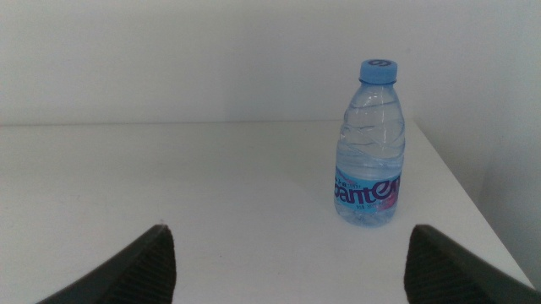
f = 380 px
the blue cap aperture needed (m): 0.031
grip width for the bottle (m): 0.062
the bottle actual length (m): 0.166
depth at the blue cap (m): 0.335
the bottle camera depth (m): 0.361
